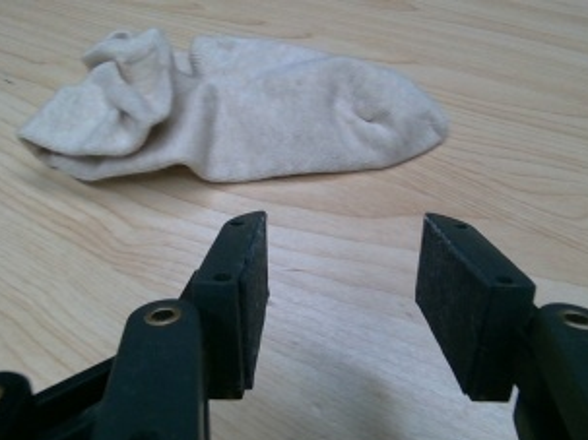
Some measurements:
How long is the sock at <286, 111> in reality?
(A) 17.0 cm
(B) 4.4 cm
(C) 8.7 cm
A
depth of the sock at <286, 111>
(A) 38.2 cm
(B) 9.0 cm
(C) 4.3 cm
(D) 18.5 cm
D
